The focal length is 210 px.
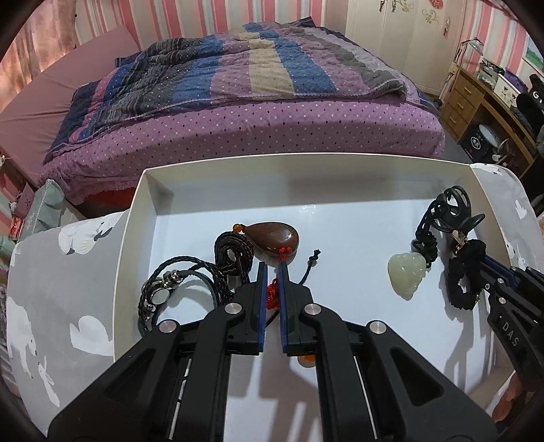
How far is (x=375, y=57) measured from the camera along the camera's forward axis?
0.988 metres

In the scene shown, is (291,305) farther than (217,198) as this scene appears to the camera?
No

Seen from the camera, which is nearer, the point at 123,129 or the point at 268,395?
the point at 268,395

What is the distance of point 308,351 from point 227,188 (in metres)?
0.127

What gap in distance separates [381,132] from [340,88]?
23.9 centimetres

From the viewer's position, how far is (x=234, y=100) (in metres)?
0.682

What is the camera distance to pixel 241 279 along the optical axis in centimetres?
12.4

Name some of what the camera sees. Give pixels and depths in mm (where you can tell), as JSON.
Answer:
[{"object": "red knotted cord", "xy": [271, 295]}, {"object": "striped quilt", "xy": [238, 65], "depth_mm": 808}, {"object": "purple dotted sheet", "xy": [238, 126], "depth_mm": 677}, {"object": "metal clasp", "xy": [170, 289], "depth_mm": 124}]

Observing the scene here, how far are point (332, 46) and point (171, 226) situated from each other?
1.466 m

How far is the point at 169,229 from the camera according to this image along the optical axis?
0.153 m

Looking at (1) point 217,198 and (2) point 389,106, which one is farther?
(2) point 389,106

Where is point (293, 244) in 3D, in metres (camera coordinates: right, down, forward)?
(0.015, 0.018, 0.138)

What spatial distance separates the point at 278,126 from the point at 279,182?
0.603m

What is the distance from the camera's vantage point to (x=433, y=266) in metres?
0.134

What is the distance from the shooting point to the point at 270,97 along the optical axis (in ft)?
2.239

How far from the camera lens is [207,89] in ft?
2.237

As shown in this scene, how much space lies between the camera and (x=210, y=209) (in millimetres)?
161

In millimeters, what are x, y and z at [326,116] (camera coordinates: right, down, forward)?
(197, -366, 682)
